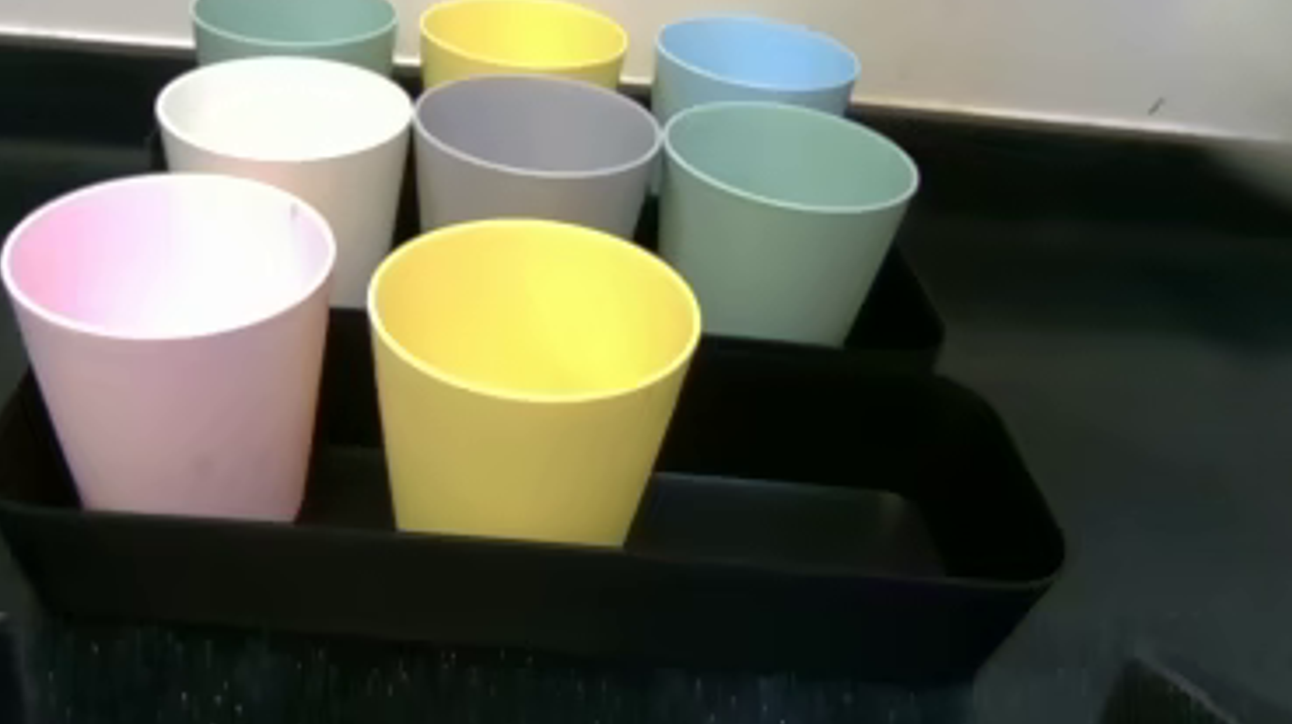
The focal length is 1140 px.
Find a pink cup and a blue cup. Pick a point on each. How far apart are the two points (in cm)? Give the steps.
Pink cup: at (162, 271), depth ≈ 29.5 cm
Blue cup: at (730, 47), depth ≈ 42.6 cm
Offset across the image ≈ 19.7 cm
Depth offset = 42.6 - 29.5 = 13.1 cm
Total distance = √(offset across the image² + depth offset²) = √(19.7² + 13.1²) = 23.7 cm
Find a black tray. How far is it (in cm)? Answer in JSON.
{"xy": [849, 540], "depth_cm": 33.0}
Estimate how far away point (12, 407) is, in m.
0.281
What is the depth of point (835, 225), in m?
0.307
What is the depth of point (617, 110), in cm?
35.9
